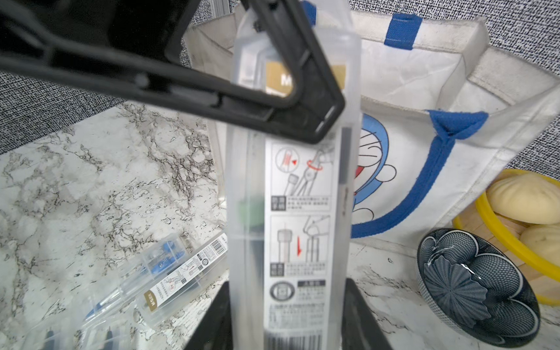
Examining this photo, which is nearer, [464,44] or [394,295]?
[464,44]

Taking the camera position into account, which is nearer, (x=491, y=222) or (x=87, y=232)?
(x=491, y=222)

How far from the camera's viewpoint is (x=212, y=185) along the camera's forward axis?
39.0 cm

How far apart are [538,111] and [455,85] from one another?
0.293ft

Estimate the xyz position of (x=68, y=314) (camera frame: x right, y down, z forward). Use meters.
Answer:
(-0.247, 0.153, 0.264)

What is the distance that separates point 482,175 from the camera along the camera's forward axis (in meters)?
0.209

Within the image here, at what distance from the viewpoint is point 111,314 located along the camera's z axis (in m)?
0.262

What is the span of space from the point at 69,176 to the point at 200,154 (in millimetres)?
225

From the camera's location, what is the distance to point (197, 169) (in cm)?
41.3

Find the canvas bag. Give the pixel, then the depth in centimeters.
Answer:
(454,84), 23.6 centimeters

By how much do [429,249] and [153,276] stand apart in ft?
1.146

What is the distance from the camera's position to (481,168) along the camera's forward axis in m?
0.206

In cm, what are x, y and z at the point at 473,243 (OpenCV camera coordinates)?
(24.2, 8.0, 26.9)

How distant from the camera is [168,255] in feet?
0.974

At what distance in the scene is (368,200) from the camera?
0.261 meters

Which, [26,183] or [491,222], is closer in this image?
[491,222]

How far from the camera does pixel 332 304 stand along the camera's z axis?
0.074 metres

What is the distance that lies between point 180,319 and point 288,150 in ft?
0.944
